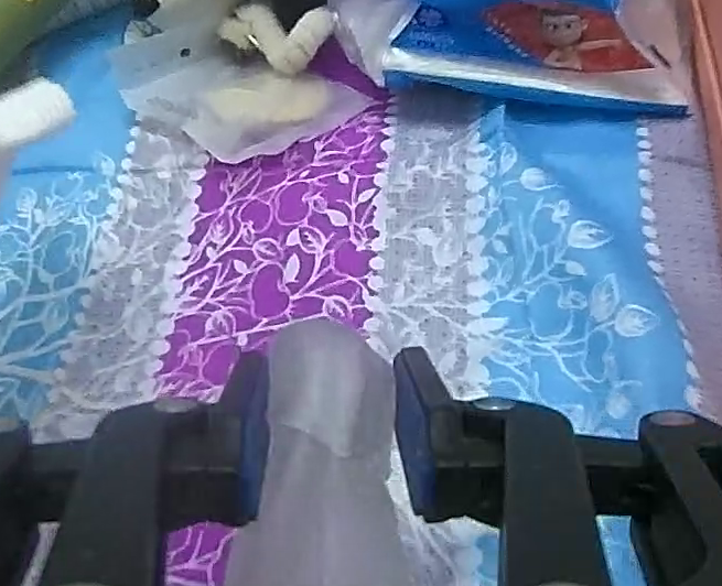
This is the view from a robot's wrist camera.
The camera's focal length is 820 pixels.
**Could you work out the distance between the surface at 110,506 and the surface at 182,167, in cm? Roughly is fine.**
29 cm

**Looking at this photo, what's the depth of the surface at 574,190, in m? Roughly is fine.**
0.30 m

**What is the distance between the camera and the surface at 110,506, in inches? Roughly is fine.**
3 in

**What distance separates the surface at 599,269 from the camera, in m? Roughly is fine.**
0.26 m

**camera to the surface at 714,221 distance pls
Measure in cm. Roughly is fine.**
30 cm

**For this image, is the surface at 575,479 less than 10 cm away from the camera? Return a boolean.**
True

